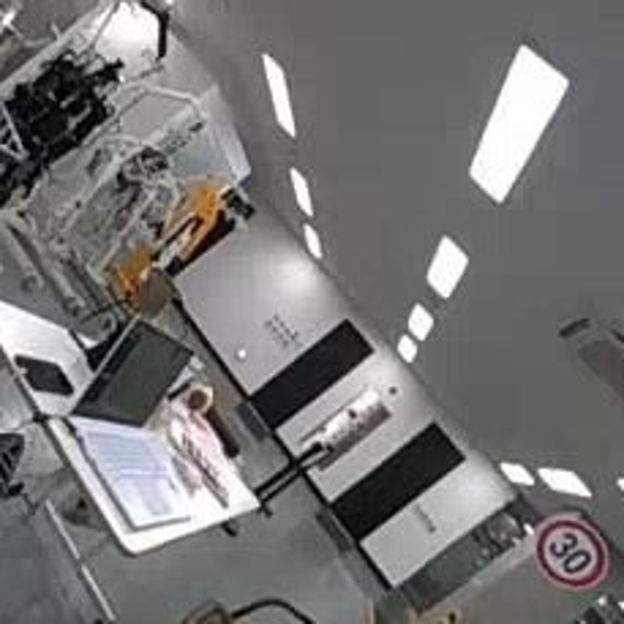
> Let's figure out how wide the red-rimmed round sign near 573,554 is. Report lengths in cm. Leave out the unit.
46
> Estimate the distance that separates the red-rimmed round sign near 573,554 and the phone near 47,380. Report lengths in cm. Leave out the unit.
426
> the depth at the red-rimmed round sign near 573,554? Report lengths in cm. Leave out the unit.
401
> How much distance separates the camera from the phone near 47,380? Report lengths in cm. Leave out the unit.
114
